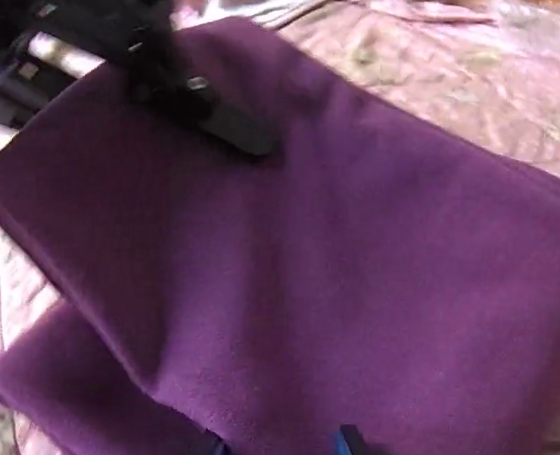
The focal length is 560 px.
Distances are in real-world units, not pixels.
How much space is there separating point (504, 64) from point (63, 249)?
1.393 feet

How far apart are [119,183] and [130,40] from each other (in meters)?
0.05

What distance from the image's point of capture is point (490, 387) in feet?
0.47

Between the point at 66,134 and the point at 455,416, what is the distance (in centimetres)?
15.0

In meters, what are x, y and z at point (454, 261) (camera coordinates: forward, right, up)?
(0.168, 0.053, -0.010)

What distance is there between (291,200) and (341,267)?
0.03m

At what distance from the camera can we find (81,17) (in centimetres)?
17.3

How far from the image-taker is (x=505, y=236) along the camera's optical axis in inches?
6.83

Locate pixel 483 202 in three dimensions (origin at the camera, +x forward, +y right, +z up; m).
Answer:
(0.180, 0.067, 0.010)

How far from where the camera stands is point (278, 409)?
13.6 centimetres

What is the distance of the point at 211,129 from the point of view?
20.3 cm

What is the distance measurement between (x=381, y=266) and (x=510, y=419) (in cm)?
5.9

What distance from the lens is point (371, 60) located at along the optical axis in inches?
17.97

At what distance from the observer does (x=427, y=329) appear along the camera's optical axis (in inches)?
6.11

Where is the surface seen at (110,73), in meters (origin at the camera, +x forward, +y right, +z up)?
(0.198, -0.062, 0.058)

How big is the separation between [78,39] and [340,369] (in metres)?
0.14

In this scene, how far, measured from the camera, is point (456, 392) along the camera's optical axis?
143 mm

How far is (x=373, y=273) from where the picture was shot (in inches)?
6.49
